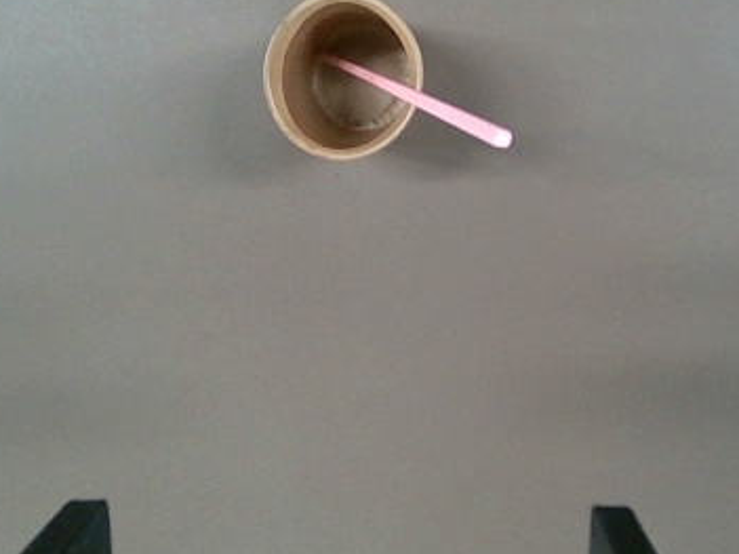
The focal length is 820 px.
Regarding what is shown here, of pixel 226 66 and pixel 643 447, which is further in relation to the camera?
pixel 643 447

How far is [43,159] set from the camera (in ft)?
1.817

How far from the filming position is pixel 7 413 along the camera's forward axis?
59.8 centimetres

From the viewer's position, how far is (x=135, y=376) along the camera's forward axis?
584mm

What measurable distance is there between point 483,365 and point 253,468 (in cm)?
17.9

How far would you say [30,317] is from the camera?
1.904 feet

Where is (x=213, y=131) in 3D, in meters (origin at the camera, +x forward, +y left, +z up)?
(0.540, 0.103, 0.097)

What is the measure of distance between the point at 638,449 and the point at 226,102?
0.368 meters

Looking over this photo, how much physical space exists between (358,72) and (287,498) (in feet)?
1.008

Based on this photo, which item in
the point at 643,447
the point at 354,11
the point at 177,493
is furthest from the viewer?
the point at 177,493

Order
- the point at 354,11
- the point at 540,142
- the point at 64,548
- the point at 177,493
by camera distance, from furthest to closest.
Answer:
the point at 177,493 > the point at 540,142 > the point at 354,11 > the point at 64,548

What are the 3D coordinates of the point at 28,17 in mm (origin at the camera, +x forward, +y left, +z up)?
(533, 223, 170)

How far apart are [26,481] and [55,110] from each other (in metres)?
0.268

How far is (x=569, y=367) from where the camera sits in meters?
0.557

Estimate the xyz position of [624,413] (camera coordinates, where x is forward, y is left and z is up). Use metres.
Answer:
(0.561, -0.176, -0.094)

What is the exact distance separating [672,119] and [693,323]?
0.139 metres

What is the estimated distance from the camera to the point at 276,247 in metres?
0.554

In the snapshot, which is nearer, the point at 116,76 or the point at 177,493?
the point at 116,76

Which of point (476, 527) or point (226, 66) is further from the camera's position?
point (476, 527)

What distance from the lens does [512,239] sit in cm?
54.0

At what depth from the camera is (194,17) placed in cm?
52.4

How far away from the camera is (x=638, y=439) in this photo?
1.852 feet

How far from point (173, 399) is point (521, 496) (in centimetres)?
25.4
